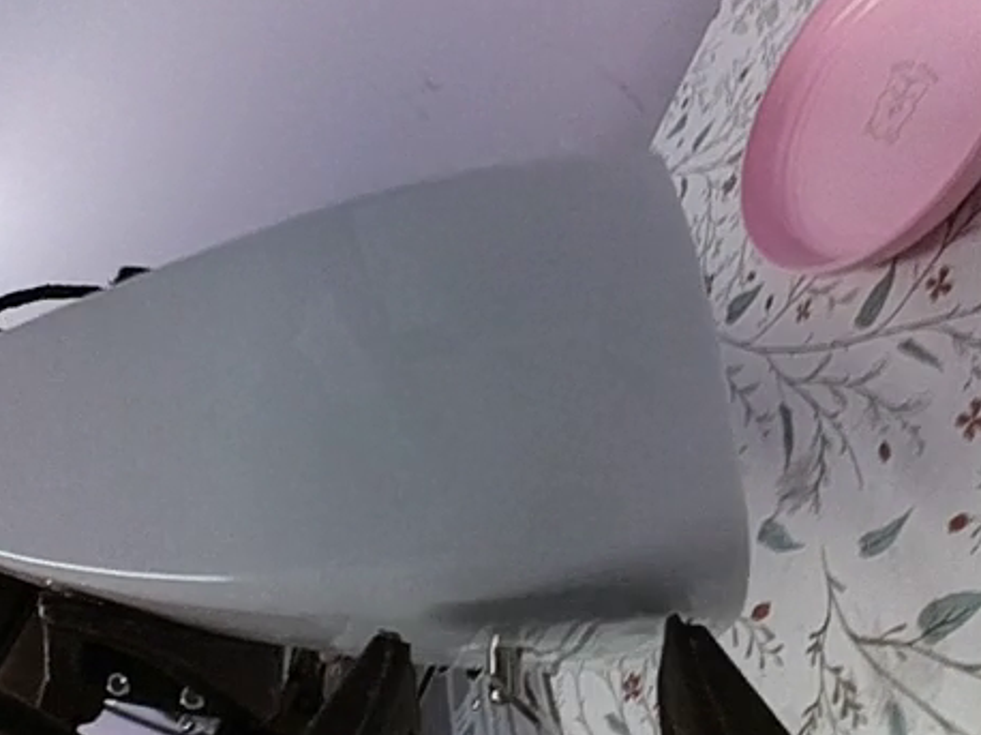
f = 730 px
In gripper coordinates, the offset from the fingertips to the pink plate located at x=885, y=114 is 17.4 cm to the right, 2.7 cm up and 26.5 cm forward.
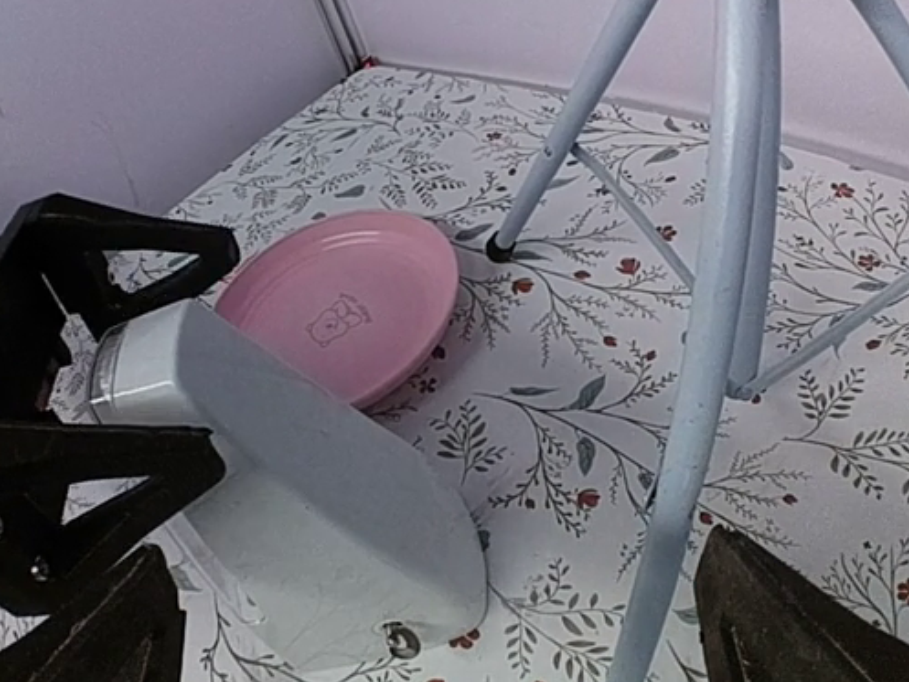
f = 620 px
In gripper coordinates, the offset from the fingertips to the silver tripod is 7.2 cm to the right, 2.4 cm up and 6.3 cm forward.
